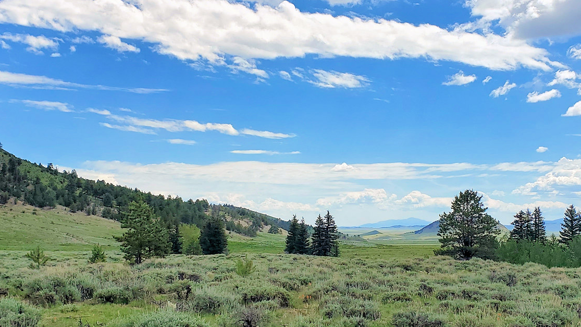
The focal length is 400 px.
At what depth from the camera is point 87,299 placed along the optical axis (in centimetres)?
1527

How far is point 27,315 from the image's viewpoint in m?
10.7

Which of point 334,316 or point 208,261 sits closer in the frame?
point 334,316

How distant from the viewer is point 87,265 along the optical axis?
24.3 meters

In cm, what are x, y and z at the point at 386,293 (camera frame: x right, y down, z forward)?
(400, 541, 1639)

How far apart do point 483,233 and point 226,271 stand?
109 feet

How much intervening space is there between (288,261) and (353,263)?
5290mm

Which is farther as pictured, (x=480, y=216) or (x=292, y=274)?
(x=480, y=216)

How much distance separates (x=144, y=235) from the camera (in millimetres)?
34072

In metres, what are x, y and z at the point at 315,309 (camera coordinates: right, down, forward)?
(0.89, 5.06, 13.81)

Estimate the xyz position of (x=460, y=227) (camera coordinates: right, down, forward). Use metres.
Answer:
(19.43, 7.26, 44.61)

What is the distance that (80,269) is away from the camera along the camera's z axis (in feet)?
70.4

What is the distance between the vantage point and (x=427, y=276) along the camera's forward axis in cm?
2197

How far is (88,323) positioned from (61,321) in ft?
3.35

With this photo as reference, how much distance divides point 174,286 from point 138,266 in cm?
1018

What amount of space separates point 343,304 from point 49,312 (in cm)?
945

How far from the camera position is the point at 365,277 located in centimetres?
2091

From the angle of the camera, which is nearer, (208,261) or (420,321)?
(420,321)

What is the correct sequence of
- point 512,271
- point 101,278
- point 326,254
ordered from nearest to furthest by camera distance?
point 101,278
point 512,271
point 326,254

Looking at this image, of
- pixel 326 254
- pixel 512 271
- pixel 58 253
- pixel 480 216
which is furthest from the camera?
pixel 326 254

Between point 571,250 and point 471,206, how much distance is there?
21399mm

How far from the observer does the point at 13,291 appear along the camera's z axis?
15037mm

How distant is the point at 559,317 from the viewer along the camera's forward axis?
12105 millimetres
